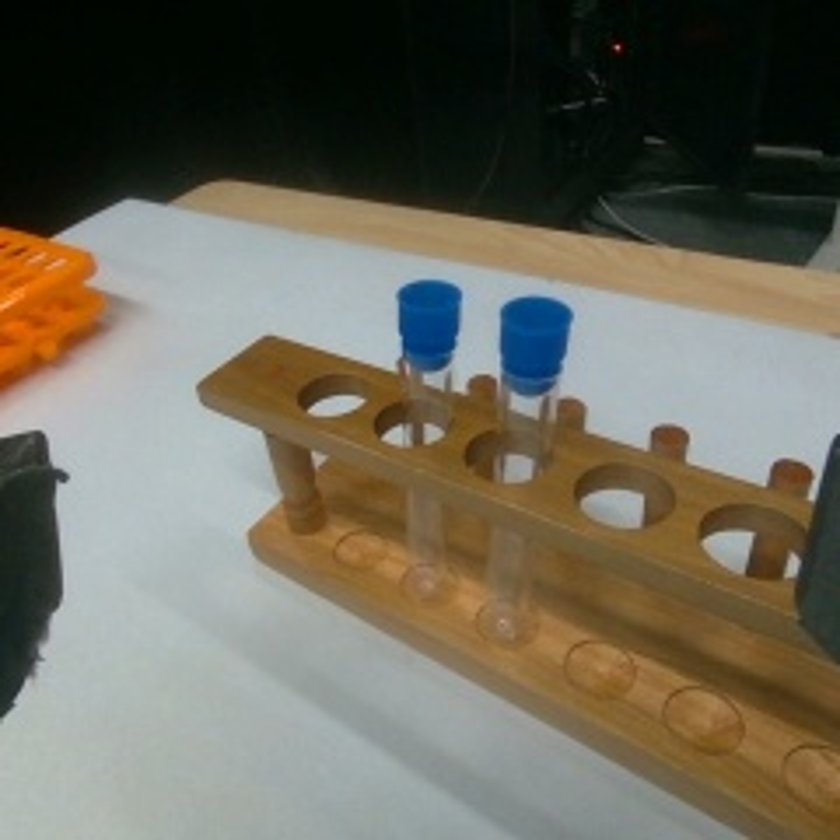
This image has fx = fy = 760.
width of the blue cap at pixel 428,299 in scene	14 millimeters
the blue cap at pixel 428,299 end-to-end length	22 millimeters
